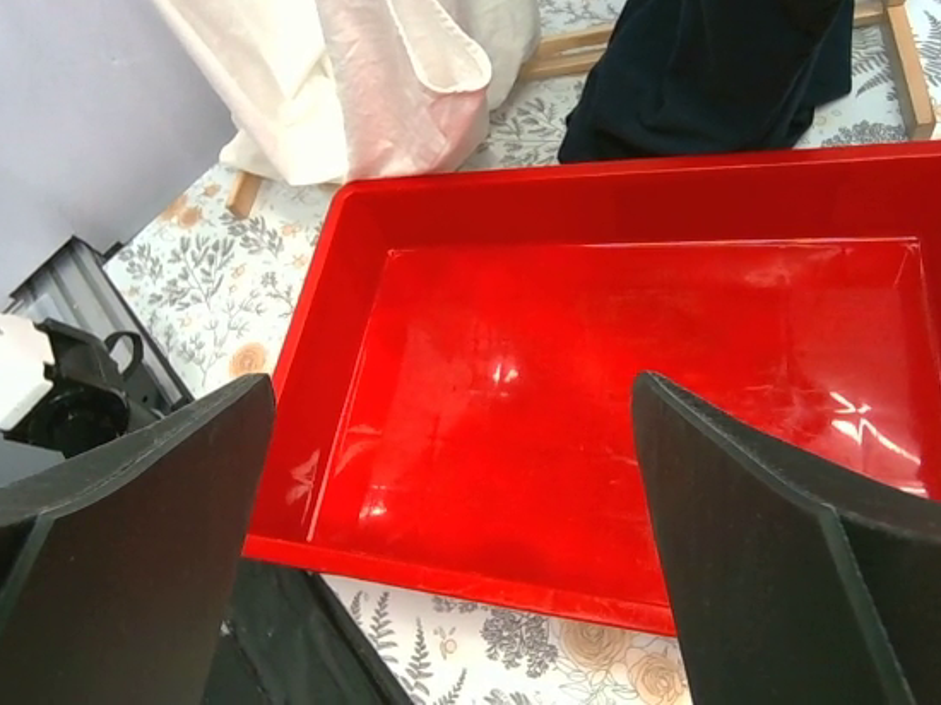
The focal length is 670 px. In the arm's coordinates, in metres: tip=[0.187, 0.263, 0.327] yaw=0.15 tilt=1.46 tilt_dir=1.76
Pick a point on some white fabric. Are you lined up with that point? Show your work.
White fabric: at (358, 19)
Where the gripper would land if it went straight down: (632, 608)
Gap right in the image ≈ -0.092 m
Gap up in the image ≈ 0.299 m
Image right, in the arm's axes = (cos(yaw), sin(yaw)) = (cos(0.15), sin(0.15)) = (0.989, 0.149)
Image up, in the arm's axes = (-sin(yaw), cos(yaw)) = (-0.149, 0.989)
Move = gap right × image right + gap up × image up = -0.092 × (0.989, 0.149) + 0.299 × (-0.149, 0.989) = (-0.136, 0.282) m
Goal = tip + move = (0.187, 0.263) + (-0.136, 0.282) = (0.051, 0.545) m
Distance to move = √((-0.136)² + 0.282²) = 0.313 m
Lined up (within 0.02 m)? 0.313 ≥ 0.02, so no
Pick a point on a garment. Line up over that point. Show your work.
Garment: at (726, 50)
Where the gripper would land if it went straight down: (632, 608)
Gap right in the image ≈ 0.109 m
Gap up in the image ≈ 0.263 m
Image right, in the arm's axes = (cos(yaw), sin(yaw)) = (cos(0.15), sin(0.15)) = (0.989, 0.149)
Image up, in the arm's axes = (-sin(yaw), cos(yaw)) = (-0.149, 0.989)
Move = gap right × image right + gap up × image up = 0.109 × (0.989, 0.149) + 0.263 × (-0.149, 0.989) = (0.069, 0.276) m
Goal = tip + move = (0.187, 0.263) + (0.069, 0.276) = (0.256, 0.539) m
Distance to move = √(0.069² + 0.276²) = 0.284 m
Lined up before moving (within 0.02 m)? 0.284 ≥ 0.02, so no
